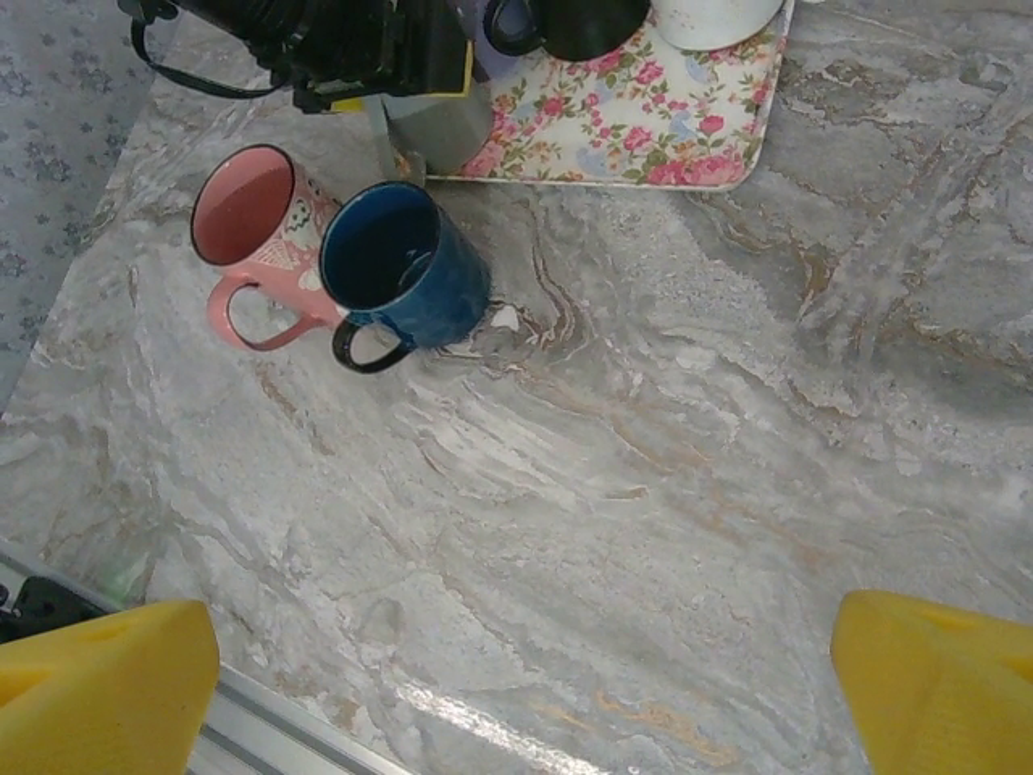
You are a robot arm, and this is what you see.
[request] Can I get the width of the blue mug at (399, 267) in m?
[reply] I'd put it at 0.094 metres.
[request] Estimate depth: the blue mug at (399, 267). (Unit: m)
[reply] 0.467 metres or so.
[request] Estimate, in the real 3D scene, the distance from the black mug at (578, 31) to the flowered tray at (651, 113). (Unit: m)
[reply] Roughly 0.082 metres in a straight line.
